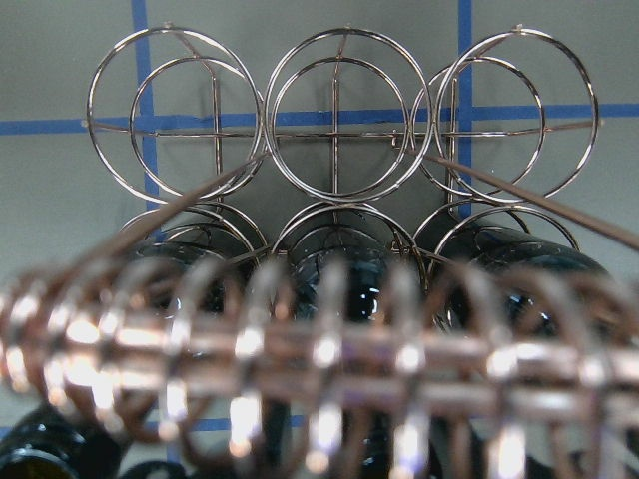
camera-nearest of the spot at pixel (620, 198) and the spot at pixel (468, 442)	The spot at pixel (468, 442)
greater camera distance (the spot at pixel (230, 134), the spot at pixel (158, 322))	The spot at pixel (230, 134)
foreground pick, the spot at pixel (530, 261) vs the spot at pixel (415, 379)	The spot at pixel (415, 379)
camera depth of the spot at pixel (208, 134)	33.8 cm
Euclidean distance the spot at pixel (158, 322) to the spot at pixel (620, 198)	36.4 cm
